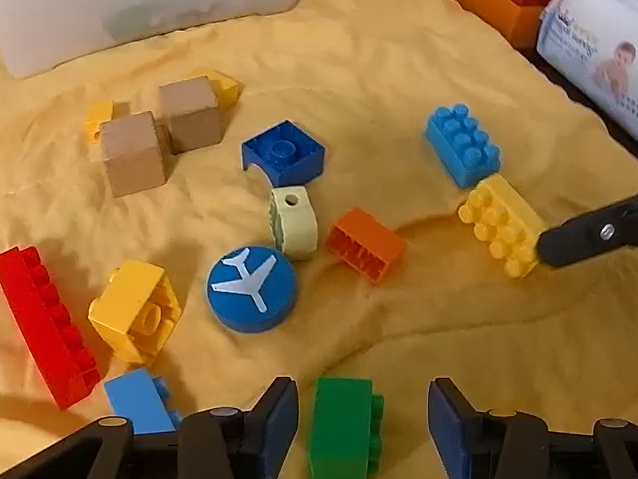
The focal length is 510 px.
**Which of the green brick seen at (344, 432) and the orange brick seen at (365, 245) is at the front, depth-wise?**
the green brick

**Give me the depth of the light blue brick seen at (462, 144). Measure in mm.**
about 266 mm

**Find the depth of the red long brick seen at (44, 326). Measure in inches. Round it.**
about 7 in

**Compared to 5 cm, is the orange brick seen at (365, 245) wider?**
no

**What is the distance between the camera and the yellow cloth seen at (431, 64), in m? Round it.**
about 0.33 m

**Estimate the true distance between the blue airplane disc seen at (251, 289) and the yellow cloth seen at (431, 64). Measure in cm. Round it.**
about 22 cm

